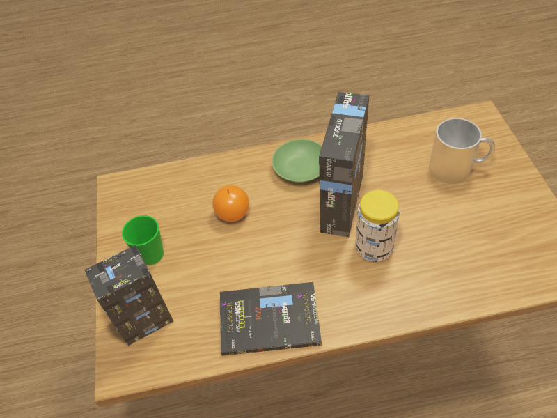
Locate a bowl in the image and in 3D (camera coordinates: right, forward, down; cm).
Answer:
(297, 160), at (4.3, 123.8, -10.9)

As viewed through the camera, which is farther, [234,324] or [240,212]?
[240,212]

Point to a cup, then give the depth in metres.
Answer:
(141,235), 1.099 metres

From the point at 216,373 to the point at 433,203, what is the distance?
21.90 inches

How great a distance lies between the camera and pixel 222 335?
0.980 meters

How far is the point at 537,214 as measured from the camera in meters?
1.109

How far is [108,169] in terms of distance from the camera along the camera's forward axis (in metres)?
2.214

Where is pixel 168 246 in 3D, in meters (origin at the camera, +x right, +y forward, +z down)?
(-0.225, 1.124, 0.076)

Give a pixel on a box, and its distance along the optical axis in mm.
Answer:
(342,163), 938 mm

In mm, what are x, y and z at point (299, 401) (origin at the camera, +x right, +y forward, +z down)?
(61, 1593, 557)

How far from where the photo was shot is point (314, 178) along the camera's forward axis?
3.844ft

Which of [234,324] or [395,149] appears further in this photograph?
[395,149]

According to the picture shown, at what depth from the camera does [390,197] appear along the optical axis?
0.985 meters

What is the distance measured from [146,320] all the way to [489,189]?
739 mm

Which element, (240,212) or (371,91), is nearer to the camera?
(240,212)

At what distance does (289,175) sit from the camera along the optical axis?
3.979 feet

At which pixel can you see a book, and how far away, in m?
(269,319), 0.993 m

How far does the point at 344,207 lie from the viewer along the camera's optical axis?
1034 mm

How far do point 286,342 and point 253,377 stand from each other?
2.427 feet

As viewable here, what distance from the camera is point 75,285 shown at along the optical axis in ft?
6.195

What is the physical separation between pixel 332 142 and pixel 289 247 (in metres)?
0.251
